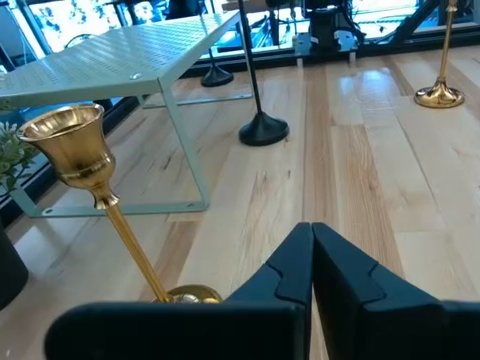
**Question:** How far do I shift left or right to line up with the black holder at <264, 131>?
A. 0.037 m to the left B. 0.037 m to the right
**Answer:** A

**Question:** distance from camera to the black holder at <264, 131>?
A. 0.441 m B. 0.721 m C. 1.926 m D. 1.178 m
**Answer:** A

